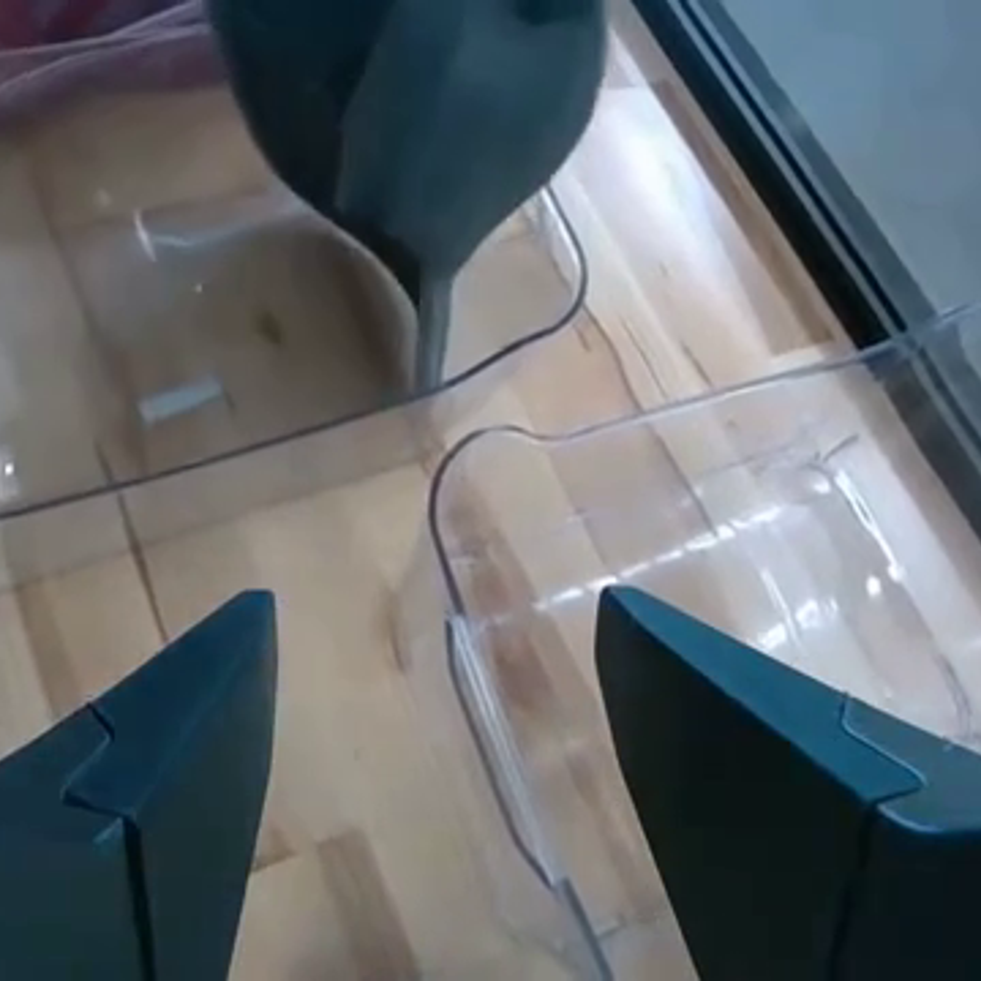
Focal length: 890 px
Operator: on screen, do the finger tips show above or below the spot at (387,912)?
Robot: Above.
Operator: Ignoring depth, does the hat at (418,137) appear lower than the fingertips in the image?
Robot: No.
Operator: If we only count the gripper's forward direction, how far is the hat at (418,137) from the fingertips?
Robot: Roughly 176 mm.
